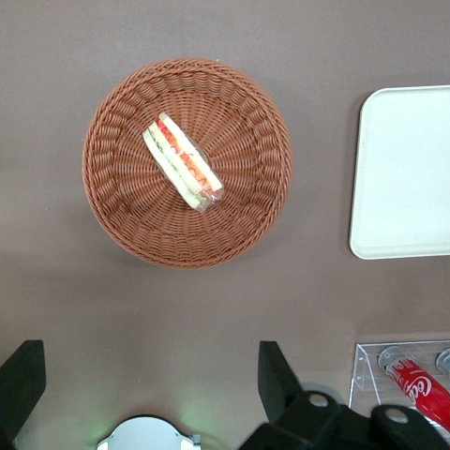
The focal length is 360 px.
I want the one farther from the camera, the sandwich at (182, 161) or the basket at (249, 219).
the basket

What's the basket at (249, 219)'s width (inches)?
about 11.4 in

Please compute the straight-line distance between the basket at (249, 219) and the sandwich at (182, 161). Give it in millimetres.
about 154 mm

